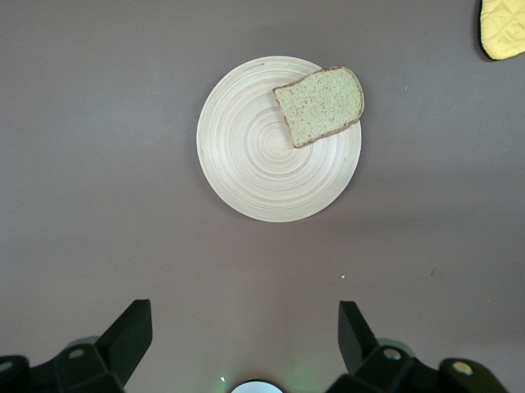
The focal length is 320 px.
Edge to edge, how wide is the bread at 323,102? (Unit: inches) Number only.
Answer:
5.6
Based on this photo, what's the distance between the plate at 274,182 and the bread at 323,102? (Unit: inches) Number only.
Answer:
6.9
How far into the scene is the plate at 274,182, counting from the camera? (Unit: inches) Number only.
Answer:
24.7
